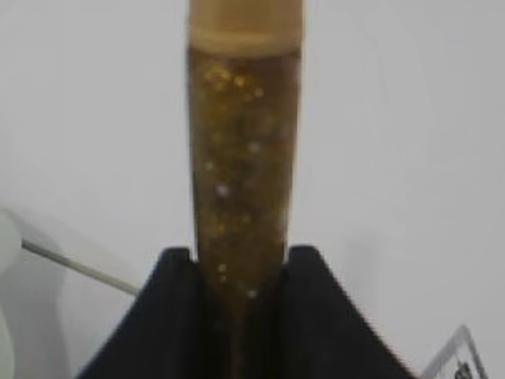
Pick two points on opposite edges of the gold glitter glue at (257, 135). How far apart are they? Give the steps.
True size ≈ 1.3 cm
Endpoints: (190, 134), (296, 136)
Size in the image = √((296 − 190)² + (136 − 134)²) = 106 px
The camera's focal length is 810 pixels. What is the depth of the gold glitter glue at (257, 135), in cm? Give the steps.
Depth = focal length × true size ÷ size in the image = 810 × 1.3 ÷ 106 = 9.9 cm
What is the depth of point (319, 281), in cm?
10.4
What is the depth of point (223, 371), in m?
0.112
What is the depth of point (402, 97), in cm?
46.8
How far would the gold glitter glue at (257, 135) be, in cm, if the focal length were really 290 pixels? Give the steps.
Depth = focal length × true size ÷ size in the image = 290 × 1.3 ÷ 106 = 3.6 cm
